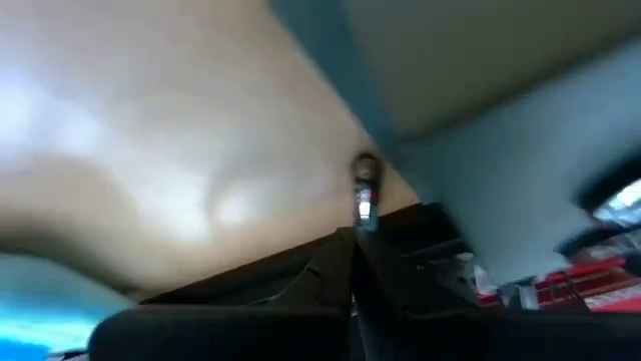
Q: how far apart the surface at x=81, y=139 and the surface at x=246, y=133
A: Roughly 3.9 centimetres in a straight line.
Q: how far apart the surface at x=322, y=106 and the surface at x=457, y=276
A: Roughly 9.8 centimetres in a straight line.
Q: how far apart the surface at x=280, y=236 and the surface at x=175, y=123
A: Roughly 8.4 centimetres in a straight line.
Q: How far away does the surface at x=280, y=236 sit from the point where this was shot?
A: 15.0 centimetres from the camera.
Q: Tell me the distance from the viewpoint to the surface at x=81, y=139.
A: 7.7 centimetres or so.
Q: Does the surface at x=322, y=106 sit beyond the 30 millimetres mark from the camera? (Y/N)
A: Y
